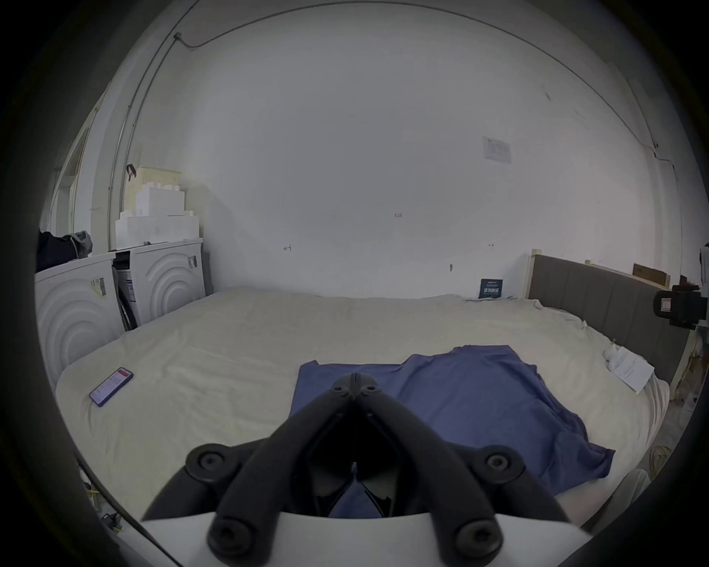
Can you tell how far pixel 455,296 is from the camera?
1183 mm
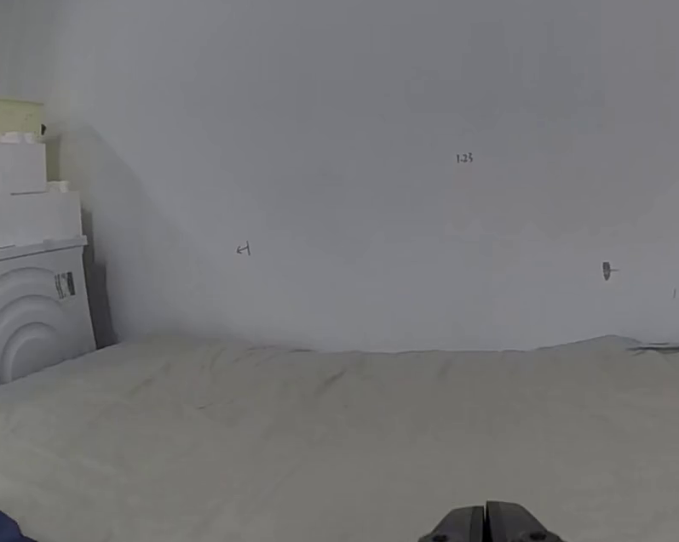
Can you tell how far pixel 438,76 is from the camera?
1141 mm
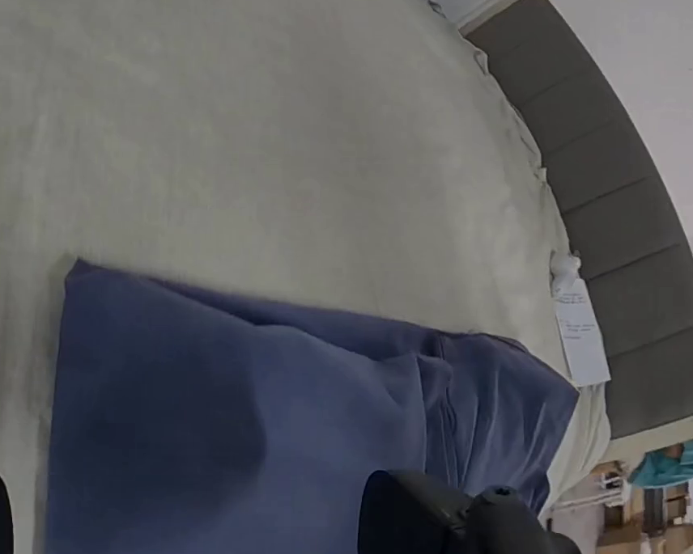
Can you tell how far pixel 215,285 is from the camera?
193 mm
